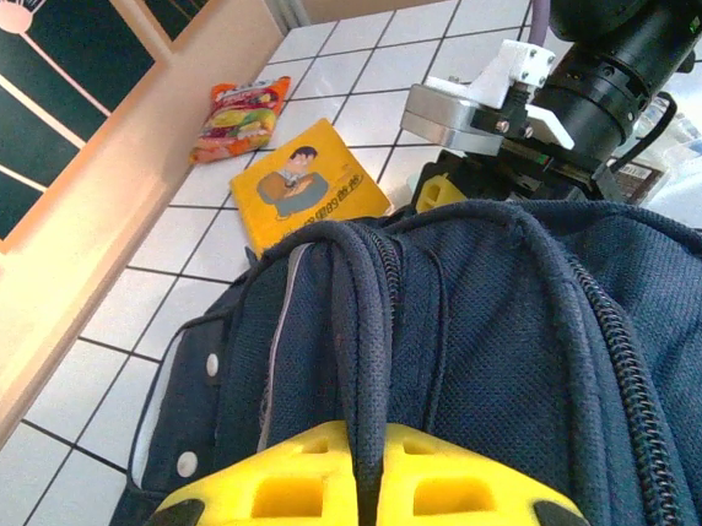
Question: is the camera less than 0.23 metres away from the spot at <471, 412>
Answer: yes

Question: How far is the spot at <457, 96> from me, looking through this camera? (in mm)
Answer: 228 millimetres, roughly.

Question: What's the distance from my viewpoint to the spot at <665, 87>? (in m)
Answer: That's 0.443 metres.

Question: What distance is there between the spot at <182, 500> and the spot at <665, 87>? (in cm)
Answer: It's about 52.7 centimetres.

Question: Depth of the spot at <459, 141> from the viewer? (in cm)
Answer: The depth is 22.7 centimetres.

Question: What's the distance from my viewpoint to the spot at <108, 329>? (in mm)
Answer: I'd say 542 millimetres.

